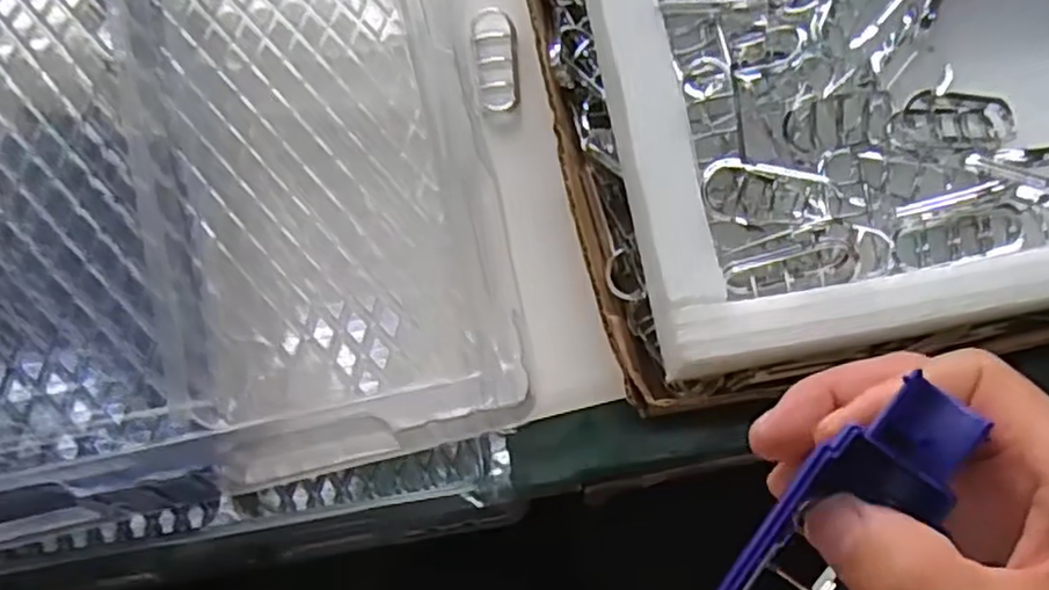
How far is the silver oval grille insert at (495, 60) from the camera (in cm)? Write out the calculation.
Endpoints: (493, 7), (497, 113)
Real span ≈ 5.1 cm
Span in pixels = sqrt((497 - 493)^2 + (113 - 7)^2) = 106 px
Focal length ≈ 790 px
Distance from the camera = focal length * real span / span in pixels = 790 * 5.1 / 106 = 38.0 cm
